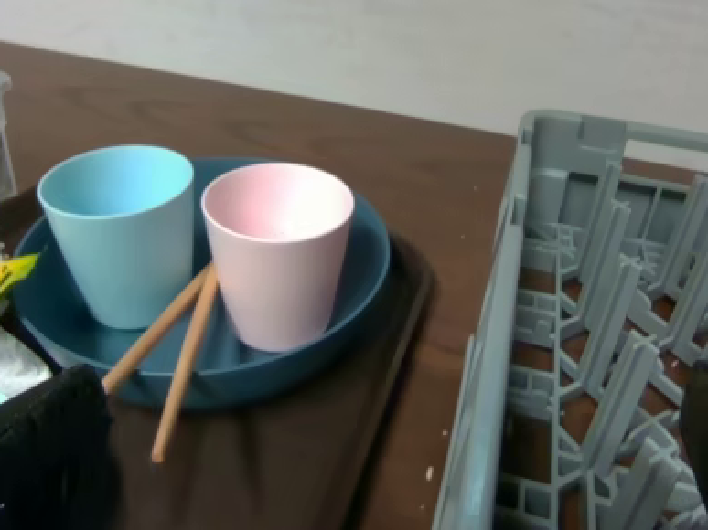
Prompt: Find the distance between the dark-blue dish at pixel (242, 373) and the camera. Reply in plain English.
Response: The depth is 26.5 centimetres.

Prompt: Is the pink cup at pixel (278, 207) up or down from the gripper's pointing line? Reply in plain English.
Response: To aim directly at the pink cup at pixel (278, 207), the end effector must shift, in its own frame, down.

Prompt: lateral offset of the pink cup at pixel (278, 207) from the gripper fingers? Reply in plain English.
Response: That's 5.8 centimetres to the left.

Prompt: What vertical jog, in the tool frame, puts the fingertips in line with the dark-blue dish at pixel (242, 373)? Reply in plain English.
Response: The up/down offset of the dark-blue dish at pixel (242, 373) from the tool axis, in the end effector's frame, is 11.0 centimetres down.

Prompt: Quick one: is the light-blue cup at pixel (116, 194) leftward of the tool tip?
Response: Yes.

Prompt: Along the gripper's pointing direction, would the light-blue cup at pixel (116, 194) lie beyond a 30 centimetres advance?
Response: No.

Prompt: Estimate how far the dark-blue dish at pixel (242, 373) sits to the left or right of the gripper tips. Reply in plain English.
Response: 6.3 centimetres to the left, approximately.

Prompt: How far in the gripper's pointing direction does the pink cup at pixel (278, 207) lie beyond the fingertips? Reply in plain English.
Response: Around 22.4 centimetres to go.

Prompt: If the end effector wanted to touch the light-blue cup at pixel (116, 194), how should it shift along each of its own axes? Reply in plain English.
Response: The gripper should go 15.0 centimetres to the left, 6.5 centimetres down and 23.0 centimetres forward.

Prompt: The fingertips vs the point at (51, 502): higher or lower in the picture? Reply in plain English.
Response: In the picture, the fingertips appear higher than the point at (51, 502).

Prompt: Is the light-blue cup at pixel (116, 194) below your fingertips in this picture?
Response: No.

